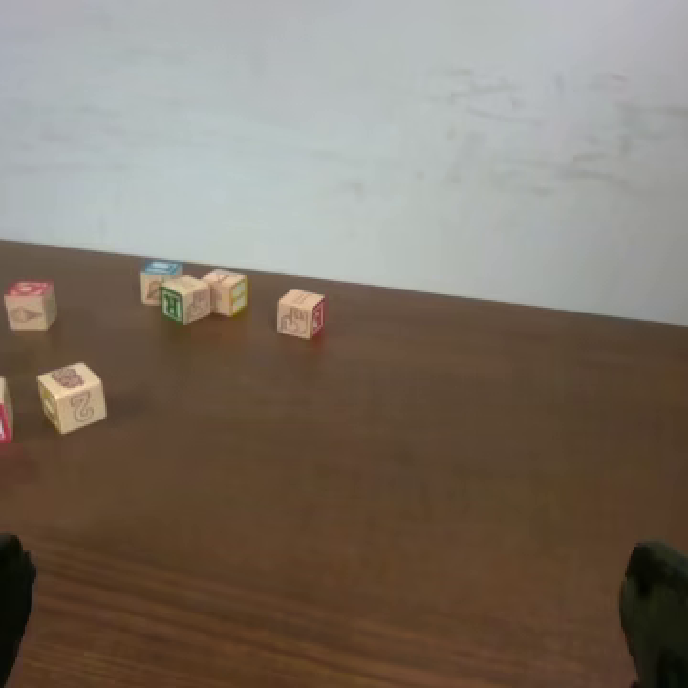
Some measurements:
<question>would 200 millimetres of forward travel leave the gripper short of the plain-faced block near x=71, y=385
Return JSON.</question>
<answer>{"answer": true}</answer>
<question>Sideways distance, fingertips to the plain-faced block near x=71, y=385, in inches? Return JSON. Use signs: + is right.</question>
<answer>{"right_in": -6}</answer>
